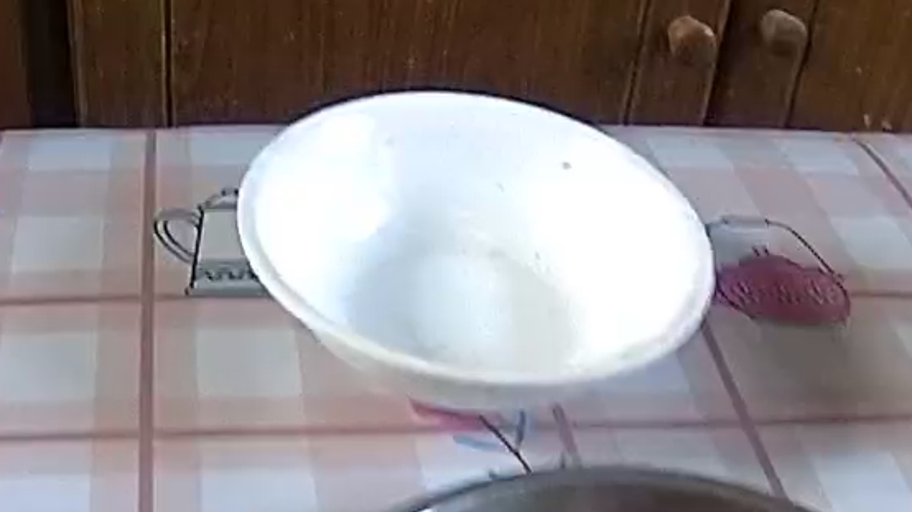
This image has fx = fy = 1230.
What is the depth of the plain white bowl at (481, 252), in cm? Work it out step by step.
Physical size ≈ 14.8 cm
Opposite edges: (246, 251), (710, 251)
Apparent size = 710 − 246 = 464 px
Distance = focal length × physical size / apparent size = 1230 × 14.8 / 464 = 39.2 cm
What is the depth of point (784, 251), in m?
0.47
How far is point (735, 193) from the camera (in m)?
0.50
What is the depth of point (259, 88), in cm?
67.0
